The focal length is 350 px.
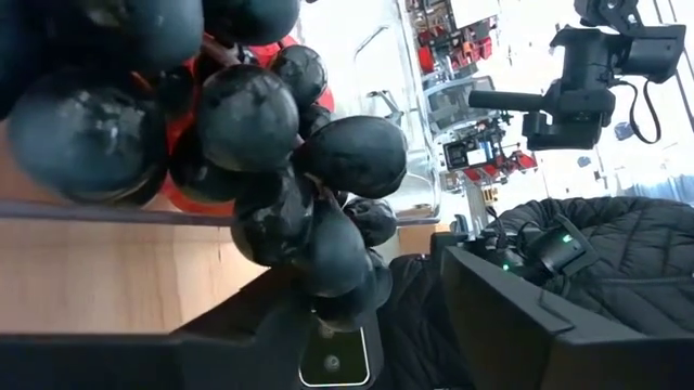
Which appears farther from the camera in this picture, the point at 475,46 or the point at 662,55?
the point at 475,46

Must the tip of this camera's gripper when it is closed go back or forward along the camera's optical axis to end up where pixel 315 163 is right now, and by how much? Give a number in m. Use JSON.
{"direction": "back", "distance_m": 0.032}

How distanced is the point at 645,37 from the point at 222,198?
0.607 meters

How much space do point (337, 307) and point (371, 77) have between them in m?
0.167

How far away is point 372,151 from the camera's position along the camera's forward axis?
0.076 meters

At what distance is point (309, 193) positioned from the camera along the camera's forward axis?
0.077 metres

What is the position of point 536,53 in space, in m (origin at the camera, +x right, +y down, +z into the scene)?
(2.218, -1.729, 4.149)

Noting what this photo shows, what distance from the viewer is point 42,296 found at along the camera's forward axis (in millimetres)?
110

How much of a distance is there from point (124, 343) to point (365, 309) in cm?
6.3

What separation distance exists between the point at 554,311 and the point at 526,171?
5072 mm

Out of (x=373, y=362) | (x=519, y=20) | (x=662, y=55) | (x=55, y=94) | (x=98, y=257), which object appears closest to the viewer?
(x=55, y=94)

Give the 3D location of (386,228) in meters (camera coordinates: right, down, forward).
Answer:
(0.011, 0.009, 0.106)

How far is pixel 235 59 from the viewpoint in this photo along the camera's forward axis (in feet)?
0.255

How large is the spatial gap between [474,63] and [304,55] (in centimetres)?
508.4

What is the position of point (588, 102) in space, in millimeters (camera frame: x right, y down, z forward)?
(304, -123, 444)

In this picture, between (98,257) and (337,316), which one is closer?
(337,316)

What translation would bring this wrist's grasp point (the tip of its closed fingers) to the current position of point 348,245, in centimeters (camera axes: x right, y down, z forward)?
(-1.0, -0.8, -2.9)

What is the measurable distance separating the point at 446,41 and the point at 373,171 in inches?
214.71

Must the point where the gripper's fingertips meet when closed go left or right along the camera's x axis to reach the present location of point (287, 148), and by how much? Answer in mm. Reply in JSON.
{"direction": "left", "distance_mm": 22}

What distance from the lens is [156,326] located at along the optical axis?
14.1cm

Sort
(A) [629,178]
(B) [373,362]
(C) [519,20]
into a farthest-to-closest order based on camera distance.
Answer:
(C) [519,20] → (A) [629,178] → (B) [373,362]

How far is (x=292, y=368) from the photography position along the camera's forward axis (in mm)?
79

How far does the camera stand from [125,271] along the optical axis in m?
0.135

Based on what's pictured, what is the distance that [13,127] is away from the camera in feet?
0.172

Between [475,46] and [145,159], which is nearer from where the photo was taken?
[145,159]

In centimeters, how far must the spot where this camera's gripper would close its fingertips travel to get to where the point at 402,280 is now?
64.2

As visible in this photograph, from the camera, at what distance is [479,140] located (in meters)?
4.681
